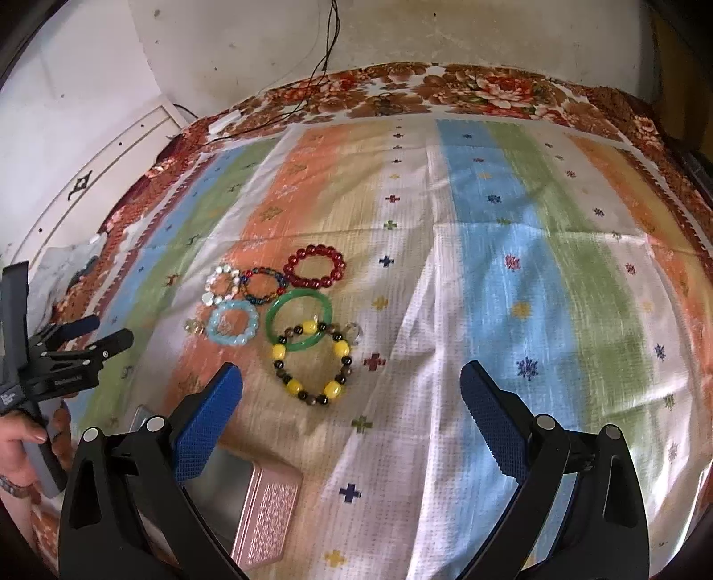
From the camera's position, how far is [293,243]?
35.1 cm

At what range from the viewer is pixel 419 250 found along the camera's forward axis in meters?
0.297

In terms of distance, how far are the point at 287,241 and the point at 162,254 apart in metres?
0.276

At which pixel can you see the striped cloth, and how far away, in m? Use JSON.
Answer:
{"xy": [490, 277], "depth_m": 0.259}

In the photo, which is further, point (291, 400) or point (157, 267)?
point (157, 267)

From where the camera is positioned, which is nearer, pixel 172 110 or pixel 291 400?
pixel 291 400

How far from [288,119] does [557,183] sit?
74.1 cm

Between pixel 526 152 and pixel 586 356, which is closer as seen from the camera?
pixel 586 356

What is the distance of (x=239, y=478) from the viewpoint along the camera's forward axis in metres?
0.125

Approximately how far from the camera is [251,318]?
0.290m

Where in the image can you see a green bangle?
[300, 319]

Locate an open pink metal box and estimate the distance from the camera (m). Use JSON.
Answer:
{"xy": [250, 504], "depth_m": 0.116}

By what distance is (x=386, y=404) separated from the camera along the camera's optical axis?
206 millimetres

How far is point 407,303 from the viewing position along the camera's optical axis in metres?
0.261

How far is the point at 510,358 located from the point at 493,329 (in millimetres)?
33

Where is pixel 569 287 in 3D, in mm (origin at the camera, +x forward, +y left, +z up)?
(229, -229, 5)

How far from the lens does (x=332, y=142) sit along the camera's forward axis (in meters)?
0.528

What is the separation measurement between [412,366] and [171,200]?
70.4 centimetres

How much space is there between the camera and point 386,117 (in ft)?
1.885

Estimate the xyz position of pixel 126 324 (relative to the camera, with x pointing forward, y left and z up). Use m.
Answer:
(0.331, 0.377, -0.053)
